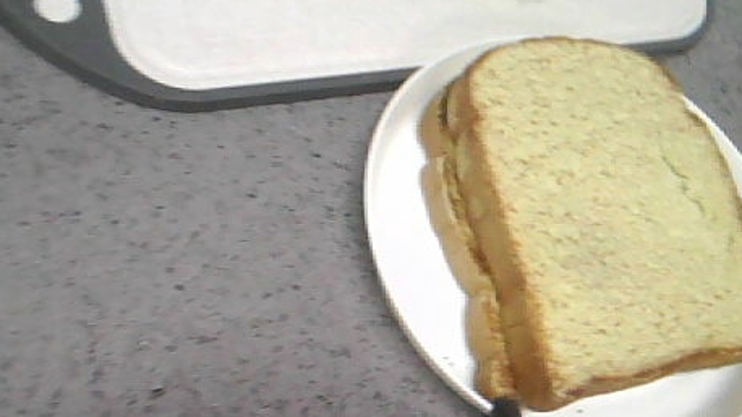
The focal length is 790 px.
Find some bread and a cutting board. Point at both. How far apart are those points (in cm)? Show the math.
Bread: at (613, 271), depth: about 28.9 cm
Cutting board: at (221, 28), depth: about 32.0 cm
Offset in the image plane: about 17.7 cm
Depth offset = 32.0 - 28.9 = 3.1 cm
Distance = sqrt(offset in the image plane^2 + depth offset^2) = sqrt(17.7^2 + 3.1^2) = 18.0 cm
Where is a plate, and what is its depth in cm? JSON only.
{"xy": [674, 414], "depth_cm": 30.3}
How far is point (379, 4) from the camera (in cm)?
35.0
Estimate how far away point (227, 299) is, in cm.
27.9
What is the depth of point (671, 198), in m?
0.309
